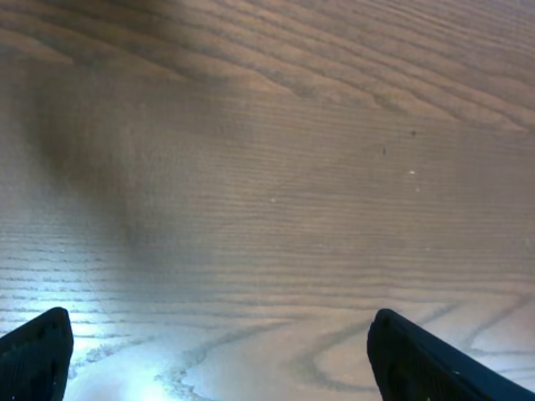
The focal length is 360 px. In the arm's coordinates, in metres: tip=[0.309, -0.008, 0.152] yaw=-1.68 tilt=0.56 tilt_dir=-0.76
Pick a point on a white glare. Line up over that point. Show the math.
White glare: at (137, 373)
Where the gripper would land: (131, 244)
Gap right in the picture ≈ 0.004 m
Gap up in the picture ≈ -0.092 m
Picture right, in the arm's axes = (cos(yaw), sin(yaw)) = (cos(-1.68), sin(-1.68)) = (-0.109, -0.994)
Picture up, in the arm's axes = (-sin(yaw), cos(yaw)) = (0.994, -0.109)
Move = gap right × picture right + gap up × picture up = 0.004 × (-0.109, -0.994) + (-0.092) × (0.994, -0.109) = (-0.092, 0.006) m
Target = tip + move = (0.309, -0.008) + (-0.092, 0.006) = (0.217, -0.002) m
Distance to move = √((-0.092)² + 0.006²) = 0.092 m
Lined up before the move (within 0.02 m)? 0.092 ≥ 0.02, so no
